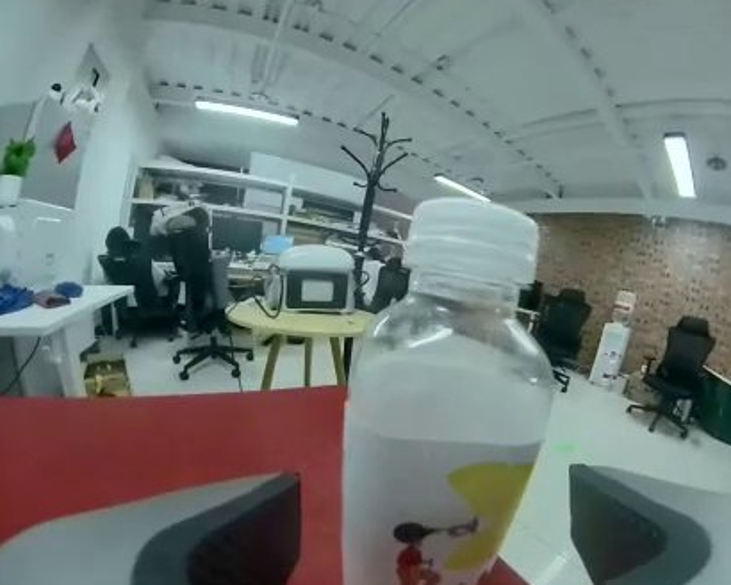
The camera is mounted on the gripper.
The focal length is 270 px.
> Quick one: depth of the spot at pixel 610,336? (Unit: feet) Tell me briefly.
Close to 8.4 feet.
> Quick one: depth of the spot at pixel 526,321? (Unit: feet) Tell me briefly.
Close to 12.2 feet.
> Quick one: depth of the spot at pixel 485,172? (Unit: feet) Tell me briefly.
Close to 13.2 feet.
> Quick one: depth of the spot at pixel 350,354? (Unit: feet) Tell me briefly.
Close to 5.1 feet.
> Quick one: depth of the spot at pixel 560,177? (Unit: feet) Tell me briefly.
Close to 11.2 feet.
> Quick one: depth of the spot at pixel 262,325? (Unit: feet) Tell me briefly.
Close to 2.7 feet.
